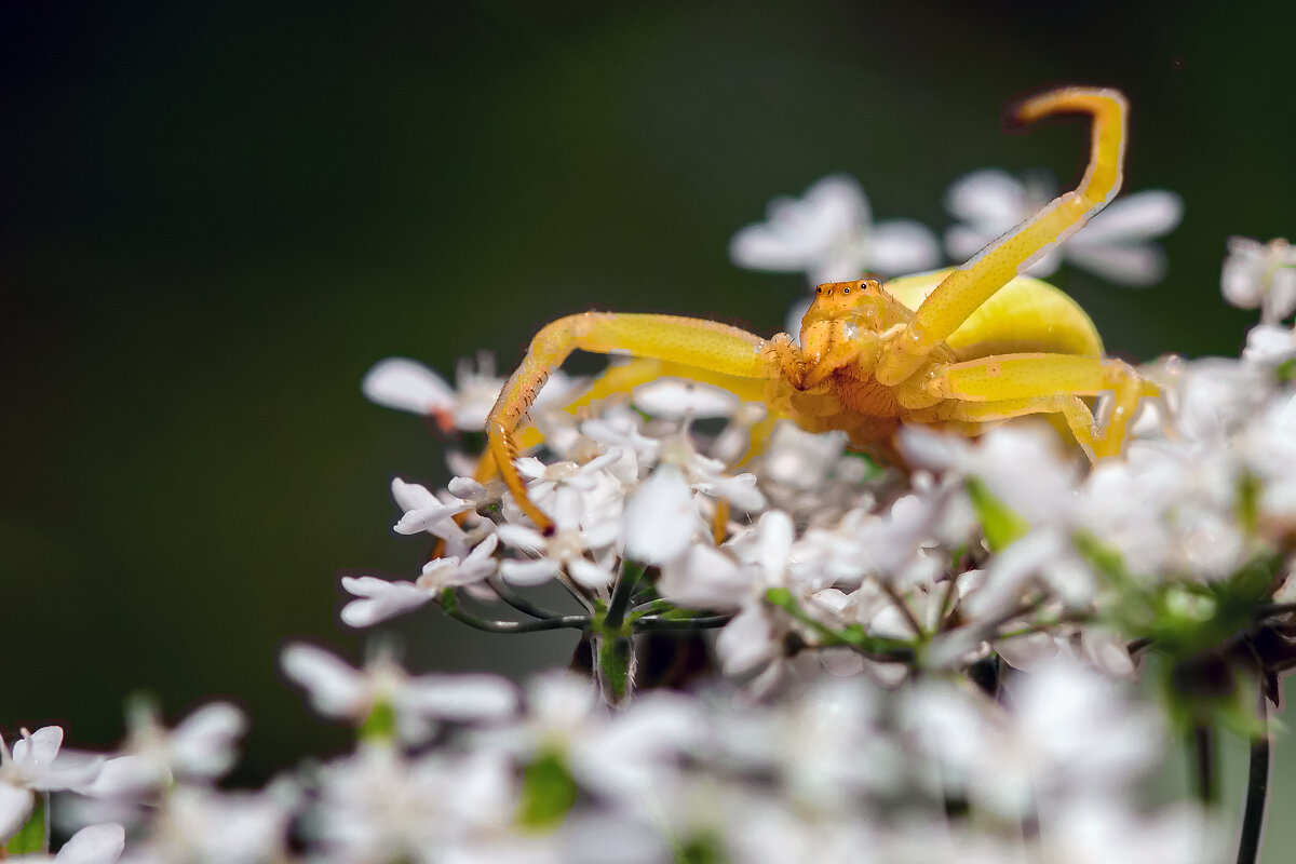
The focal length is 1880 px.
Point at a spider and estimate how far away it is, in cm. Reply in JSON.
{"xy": [887, 341], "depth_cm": 3.9}
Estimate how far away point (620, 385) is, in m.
0.041
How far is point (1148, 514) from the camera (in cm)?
2.9
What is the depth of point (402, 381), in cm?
4.2
